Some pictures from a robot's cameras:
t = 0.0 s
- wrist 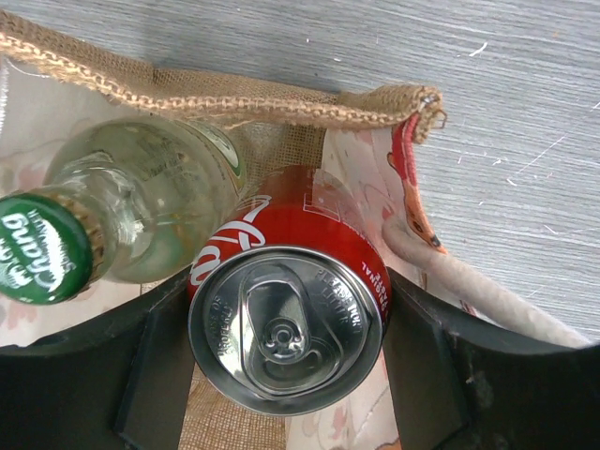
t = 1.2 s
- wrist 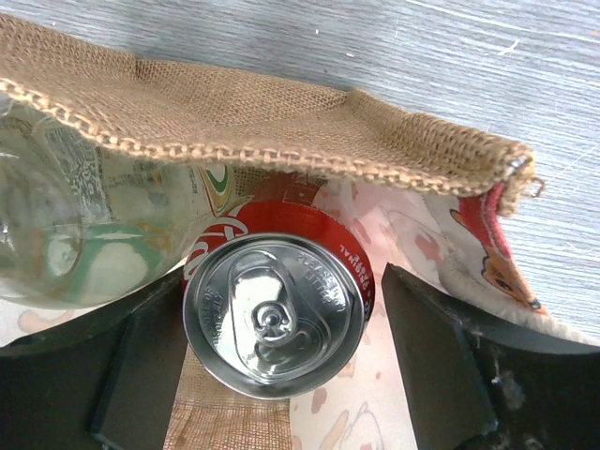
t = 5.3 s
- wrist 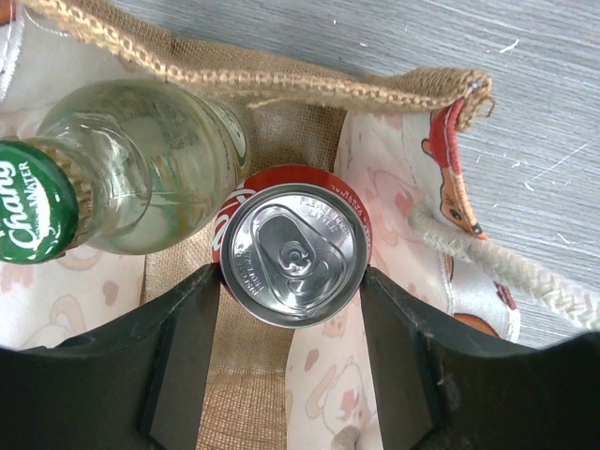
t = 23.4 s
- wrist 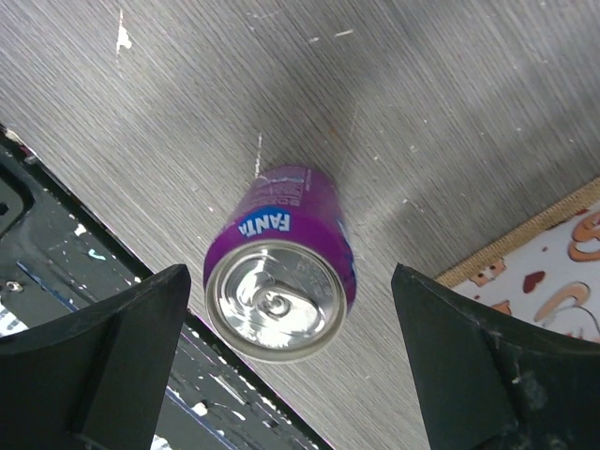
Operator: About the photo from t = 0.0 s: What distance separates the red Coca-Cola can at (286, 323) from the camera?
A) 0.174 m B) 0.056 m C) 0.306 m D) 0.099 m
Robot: D) 0.099 m
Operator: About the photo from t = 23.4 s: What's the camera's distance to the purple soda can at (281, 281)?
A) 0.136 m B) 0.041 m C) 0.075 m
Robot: A) 0.136 m
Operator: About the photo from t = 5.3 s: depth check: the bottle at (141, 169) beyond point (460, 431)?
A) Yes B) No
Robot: A) Yes
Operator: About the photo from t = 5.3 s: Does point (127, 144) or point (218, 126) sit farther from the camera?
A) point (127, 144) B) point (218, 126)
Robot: B) point (218, 126)
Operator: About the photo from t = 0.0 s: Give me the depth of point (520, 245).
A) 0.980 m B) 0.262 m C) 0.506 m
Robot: B) 0.262 m
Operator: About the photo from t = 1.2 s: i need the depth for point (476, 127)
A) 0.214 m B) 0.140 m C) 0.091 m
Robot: A) 0.214 m
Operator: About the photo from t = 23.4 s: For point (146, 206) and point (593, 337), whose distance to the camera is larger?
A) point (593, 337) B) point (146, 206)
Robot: B) point (146, 206)
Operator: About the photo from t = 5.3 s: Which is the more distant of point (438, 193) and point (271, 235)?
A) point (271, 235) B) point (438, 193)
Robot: A) point (271, 235)
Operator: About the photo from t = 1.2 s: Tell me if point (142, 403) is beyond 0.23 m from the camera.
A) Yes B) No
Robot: B) No
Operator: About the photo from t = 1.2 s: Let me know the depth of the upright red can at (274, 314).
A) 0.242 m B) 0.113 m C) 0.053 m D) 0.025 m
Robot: B) 0.113 m
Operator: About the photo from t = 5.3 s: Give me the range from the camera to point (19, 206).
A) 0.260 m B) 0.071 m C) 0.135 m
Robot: B) 0.071 m
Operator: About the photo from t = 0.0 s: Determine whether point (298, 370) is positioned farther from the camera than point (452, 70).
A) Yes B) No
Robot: B) No
